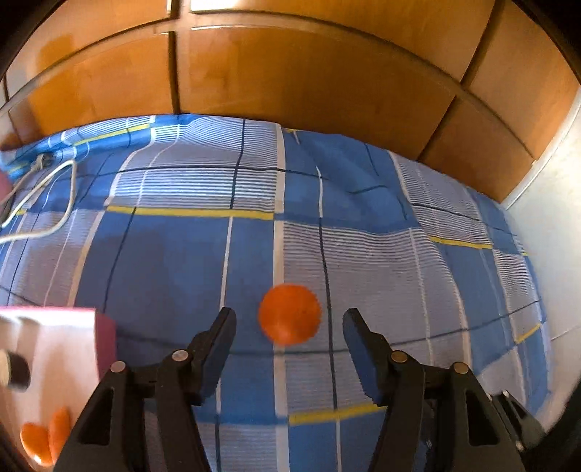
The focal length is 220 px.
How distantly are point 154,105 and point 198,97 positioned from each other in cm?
6.4

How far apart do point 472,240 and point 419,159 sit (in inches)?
6.67

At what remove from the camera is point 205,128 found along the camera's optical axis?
22.4 cm

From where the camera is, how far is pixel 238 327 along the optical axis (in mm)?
143

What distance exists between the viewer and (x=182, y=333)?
131 mm

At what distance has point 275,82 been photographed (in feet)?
0.700

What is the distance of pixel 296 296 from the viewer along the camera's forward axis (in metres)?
0.128

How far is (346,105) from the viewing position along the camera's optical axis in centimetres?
24.3

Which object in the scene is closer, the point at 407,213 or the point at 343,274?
the point at 343,274

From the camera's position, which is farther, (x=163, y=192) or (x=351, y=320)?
(x=163, y=192)

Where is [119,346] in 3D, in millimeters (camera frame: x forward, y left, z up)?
(113, 118, -65)

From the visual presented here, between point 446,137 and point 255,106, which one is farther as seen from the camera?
point 446,137

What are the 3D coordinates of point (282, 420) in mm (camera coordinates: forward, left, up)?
(114, 4, -108)

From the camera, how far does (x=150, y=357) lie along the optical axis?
0.382ft

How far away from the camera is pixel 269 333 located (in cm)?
12.2

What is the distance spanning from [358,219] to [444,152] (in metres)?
0.272

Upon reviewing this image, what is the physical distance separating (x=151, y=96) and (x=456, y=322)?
0.431 m
